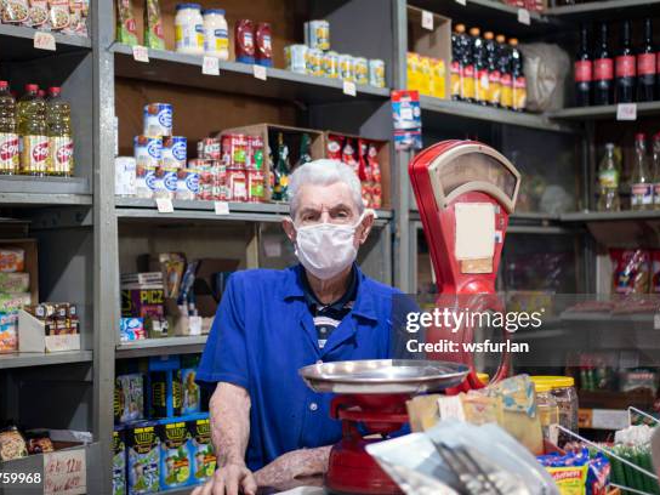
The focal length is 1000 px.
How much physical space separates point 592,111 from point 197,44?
91.5 inches

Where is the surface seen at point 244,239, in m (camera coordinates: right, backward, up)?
(-0.38, -4.43, 0.04)

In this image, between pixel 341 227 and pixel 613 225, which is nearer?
pixel 341 227

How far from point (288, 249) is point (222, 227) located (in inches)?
14.9

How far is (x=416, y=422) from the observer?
1523 mm

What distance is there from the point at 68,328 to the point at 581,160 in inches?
132

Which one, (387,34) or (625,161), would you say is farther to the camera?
(625,161)

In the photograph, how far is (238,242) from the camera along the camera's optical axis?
4424 mm

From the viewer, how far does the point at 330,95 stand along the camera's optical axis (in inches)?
173

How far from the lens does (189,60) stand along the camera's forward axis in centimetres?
358

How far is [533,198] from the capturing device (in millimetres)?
5251

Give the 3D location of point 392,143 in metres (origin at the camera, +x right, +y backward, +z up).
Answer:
(0.27, -4.34, 0.45)

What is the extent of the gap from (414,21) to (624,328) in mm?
3004

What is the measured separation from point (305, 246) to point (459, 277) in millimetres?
425

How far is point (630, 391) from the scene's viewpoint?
9.13 feet

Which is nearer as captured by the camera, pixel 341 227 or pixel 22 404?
pixel 341 227

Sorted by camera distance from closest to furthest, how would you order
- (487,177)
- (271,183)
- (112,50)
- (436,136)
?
(487,177) → (112,50) → (271,183) → (436,136)

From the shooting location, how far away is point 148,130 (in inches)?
139

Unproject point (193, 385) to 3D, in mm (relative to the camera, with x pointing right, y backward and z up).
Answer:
(-513, -3740, -517)

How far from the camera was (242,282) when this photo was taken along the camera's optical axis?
2.55 m

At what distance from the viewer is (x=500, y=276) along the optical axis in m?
5.16

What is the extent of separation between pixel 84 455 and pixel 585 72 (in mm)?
3280

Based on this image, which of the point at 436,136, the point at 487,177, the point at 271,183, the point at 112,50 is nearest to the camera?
the point at 487,177
